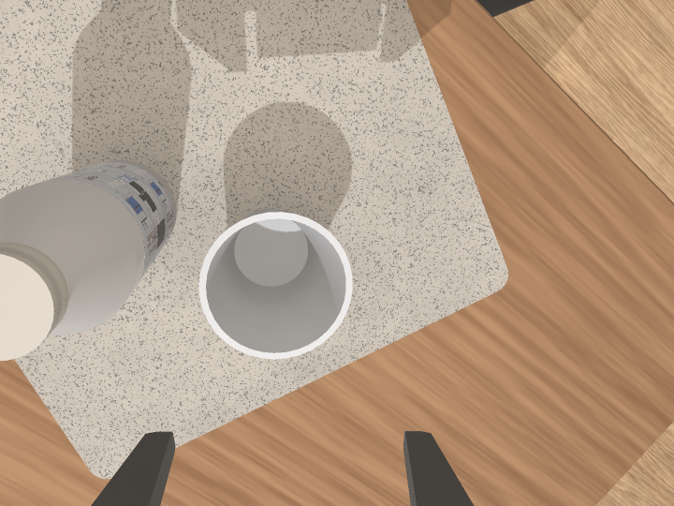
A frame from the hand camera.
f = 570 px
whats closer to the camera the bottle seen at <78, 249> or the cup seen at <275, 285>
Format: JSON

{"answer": "bottle"}

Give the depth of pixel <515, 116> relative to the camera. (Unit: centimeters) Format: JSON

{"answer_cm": 33}

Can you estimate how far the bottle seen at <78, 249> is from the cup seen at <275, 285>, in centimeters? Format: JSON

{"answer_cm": 16}

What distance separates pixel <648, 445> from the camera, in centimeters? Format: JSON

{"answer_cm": 40}

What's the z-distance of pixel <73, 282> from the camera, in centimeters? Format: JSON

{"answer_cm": 17}

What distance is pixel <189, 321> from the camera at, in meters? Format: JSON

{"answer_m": 0.33}

